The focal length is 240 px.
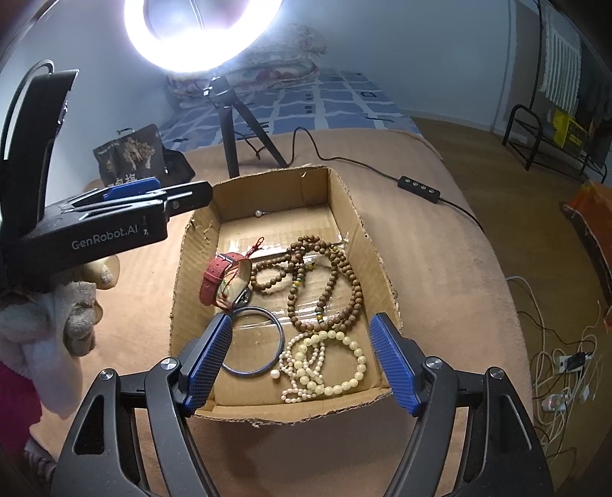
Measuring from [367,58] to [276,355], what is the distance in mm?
1614

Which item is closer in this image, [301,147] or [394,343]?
[394,343]

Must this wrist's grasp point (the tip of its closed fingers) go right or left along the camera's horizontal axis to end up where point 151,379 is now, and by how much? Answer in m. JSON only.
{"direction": "left", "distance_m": 0.055}

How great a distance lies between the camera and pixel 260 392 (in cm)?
18.0

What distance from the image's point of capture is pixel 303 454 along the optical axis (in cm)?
14.7

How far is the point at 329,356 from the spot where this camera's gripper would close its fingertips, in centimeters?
8.8

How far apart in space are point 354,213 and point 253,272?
0.413 feet

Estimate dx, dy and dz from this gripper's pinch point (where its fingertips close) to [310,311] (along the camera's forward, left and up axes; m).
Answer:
(0.096, -0.007, -0.020)

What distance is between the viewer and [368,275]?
0.679 ft

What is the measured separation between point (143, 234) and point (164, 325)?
194 millimetres

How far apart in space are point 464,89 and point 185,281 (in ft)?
6.35

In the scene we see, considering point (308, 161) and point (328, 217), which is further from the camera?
point (308, 161)

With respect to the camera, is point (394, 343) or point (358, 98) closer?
point (394, 343)

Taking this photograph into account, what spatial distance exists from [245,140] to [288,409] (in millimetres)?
530

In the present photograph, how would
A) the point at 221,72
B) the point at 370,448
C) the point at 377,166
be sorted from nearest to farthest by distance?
the point at 370,448 < the point at 377,166 < the point at 221,72

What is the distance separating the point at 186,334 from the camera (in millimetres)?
179

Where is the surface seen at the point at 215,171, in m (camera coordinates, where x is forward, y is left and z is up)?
(0.426, 0.172, 0.163)

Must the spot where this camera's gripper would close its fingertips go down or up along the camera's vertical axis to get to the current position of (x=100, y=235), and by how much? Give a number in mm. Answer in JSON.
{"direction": "up", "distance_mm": 45}

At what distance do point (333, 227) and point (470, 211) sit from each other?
0.767ft

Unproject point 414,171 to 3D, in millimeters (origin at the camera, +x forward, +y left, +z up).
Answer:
(366, -200, 147)

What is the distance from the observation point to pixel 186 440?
4.3 centimetres

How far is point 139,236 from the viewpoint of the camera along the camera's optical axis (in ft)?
0.29

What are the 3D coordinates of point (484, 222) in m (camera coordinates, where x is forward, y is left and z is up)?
(0.708, -0.712, 0.122)

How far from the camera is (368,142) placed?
434 mm

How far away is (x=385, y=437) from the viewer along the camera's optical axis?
14.7 centimetres

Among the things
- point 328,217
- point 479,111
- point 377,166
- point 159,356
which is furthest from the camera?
point 479,111

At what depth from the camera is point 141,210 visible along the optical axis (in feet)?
0.28
